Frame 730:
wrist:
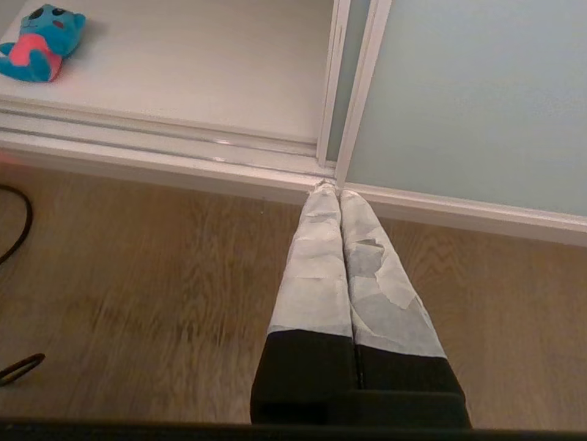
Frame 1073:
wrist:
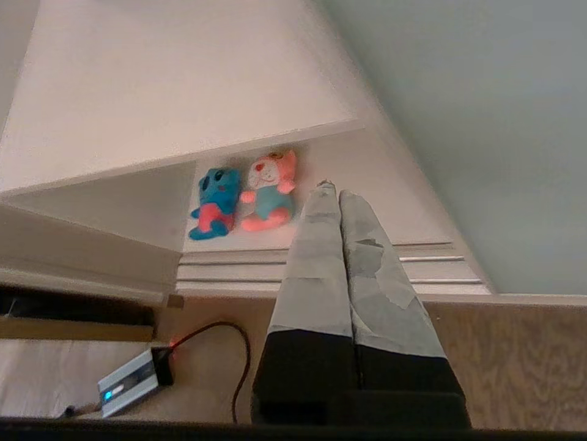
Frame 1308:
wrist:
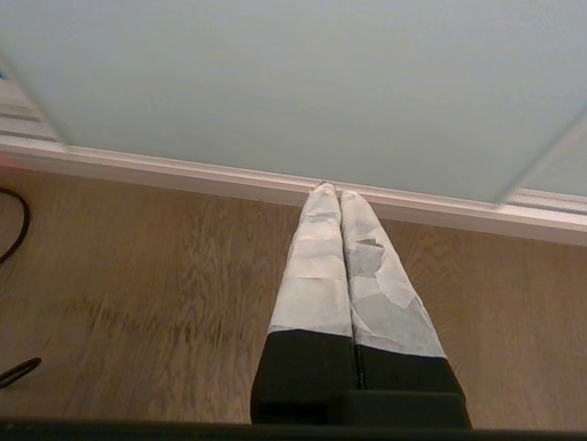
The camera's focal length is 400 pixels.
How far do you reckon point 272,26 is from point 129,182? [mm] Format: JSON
{"value_mm": 507}
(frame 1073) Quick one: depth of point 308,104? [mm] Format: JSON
{"value_mm": 369}
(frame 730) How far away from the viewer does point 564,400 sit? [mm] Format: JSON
{"value_mm": 673}
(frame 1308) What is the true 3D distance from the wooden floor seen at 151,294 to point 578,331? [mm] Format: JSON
{"value_mm": 810}
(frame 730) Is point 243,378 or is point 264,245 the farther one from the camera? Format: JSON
{"value": "point 264,245"}
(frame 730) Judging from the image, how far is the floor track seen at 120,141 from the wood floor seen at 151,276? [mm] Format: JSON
{"value_mm": 275}
